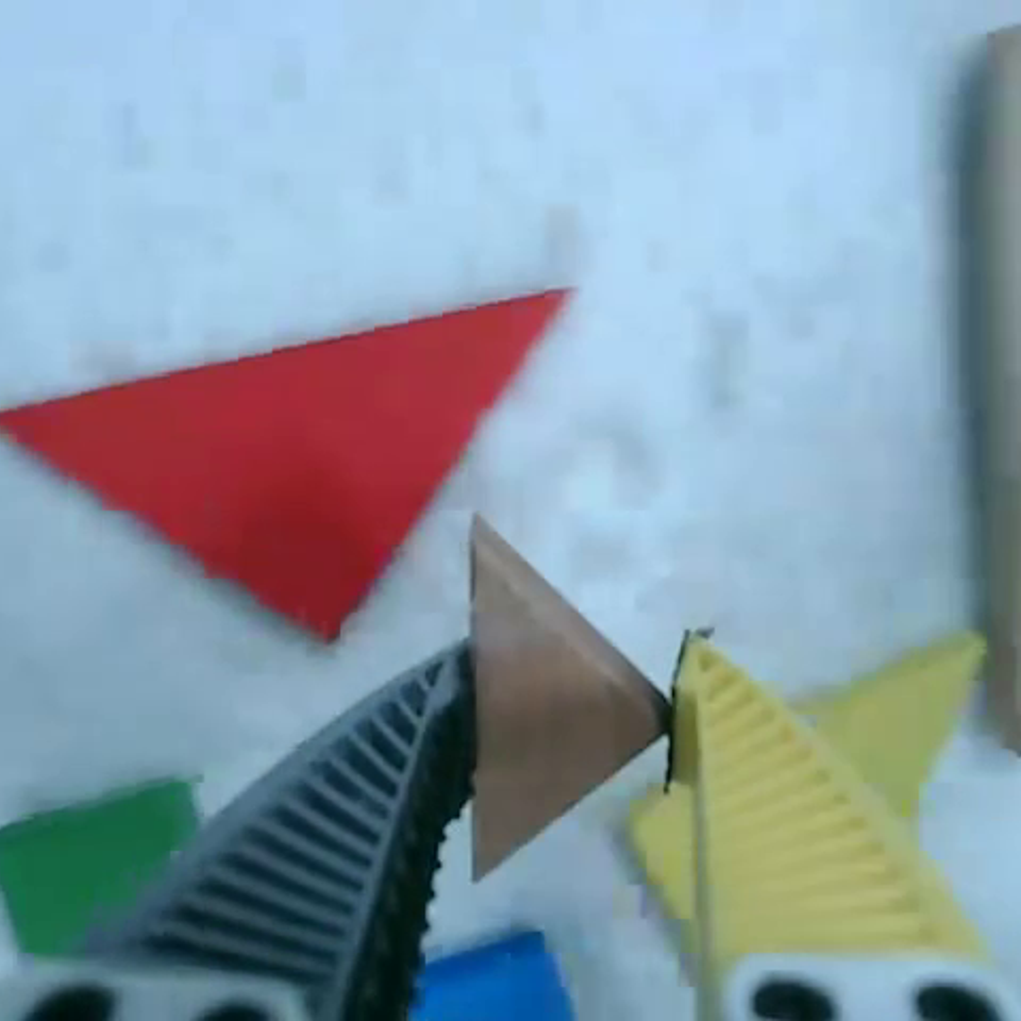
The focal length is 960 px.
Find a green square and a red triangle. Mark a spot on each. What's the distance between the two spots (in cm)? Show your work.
Green square: at (73, 862), depth ≈ 17.7 cm
Red triangle: at (292, 462), depth ≈ 16.8 cm
Offset in the image plane ≈ 8.4 cm
Depth offset = 17.7 - 16.8 = 0.9 cm
Distance = √(offset in the image plane² + depth offset²) = √(8.4² + 0.9²) = 8.4 cm
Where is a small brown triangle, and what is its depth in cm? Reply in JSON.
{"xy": [571, 711], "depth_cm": 11.8}
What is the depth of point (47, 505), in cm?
17.5
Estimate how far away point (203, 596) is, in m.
0.18
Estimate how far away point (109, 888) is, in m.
0.18
